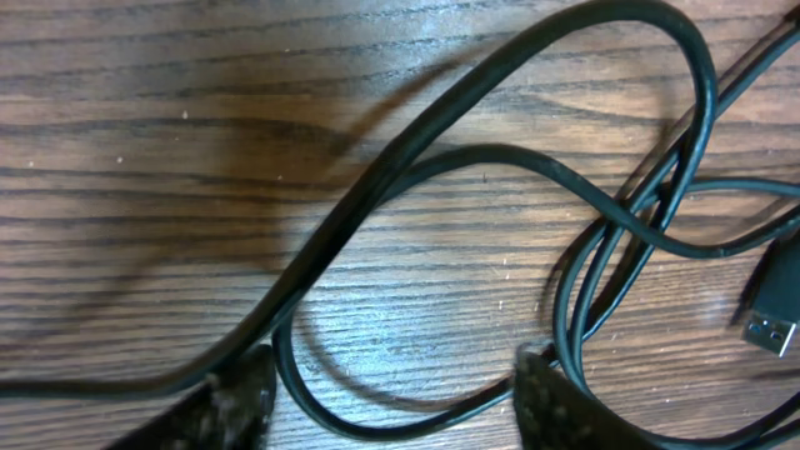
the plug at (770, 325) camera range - 14.1 centimetres
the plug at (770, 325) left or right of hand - right
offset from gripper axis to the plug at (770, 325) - right by 13.1 centimetres, down by 2.1 centimetres
